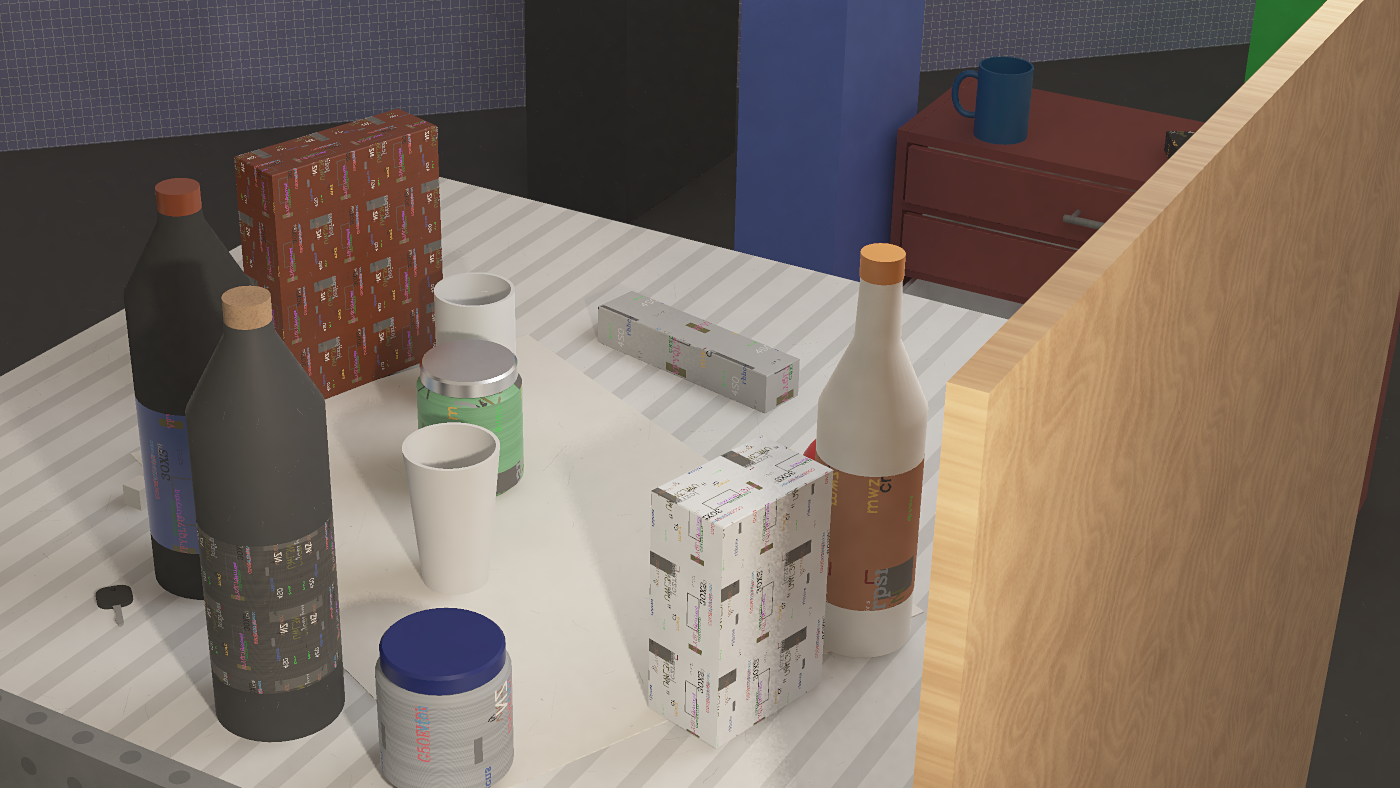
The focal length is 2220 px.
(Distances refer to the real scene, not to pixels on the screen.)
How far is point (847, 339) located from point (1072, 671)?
84.2 cm

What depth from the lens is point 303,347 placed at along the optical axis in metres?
1.87

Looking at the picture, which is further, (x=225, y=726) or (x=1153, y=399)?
(x=225, y=726)

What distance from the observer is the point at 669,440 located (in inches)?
73.15

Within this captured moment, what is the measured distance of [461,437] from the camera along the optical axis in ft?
5.41

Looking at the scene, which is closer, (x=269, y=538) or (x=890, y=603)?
(x=269, y=538)

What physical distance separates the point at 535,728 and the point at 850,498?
0.27 meters

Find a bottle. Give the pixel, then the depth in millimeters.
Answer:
(873, 469), 1513 millimeters

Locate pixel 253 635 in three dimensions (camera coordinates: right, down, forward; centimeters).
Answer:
(-29.1, 15.8, 144.8)

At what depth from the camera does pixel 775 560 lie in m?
1.46

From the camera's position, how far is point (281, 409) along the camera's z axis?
4.544ft

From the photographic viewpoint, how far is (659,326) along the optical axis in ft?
6.45

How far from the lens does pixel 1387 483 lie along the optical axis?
3455 mm

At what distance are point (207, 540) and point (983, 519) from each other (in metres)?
0.62

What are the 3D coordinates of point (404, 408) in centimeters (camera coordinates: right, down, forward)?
(-25.3, 1.2, 189.7)

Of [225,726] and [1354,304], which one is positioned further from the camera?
[1354,304]

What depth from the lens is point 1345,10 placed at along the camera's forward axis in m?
1.43

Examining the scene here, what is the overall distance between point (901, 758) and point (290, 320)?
2.202ft

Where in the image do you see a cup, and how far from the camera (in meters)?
(453, 503), 1.601 meters
